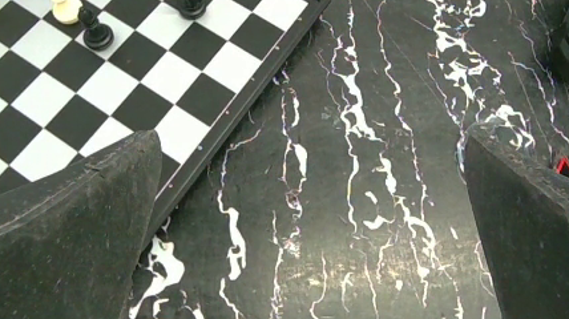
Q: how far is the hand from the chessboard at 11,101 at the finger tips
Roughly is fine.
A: 352 millimeters
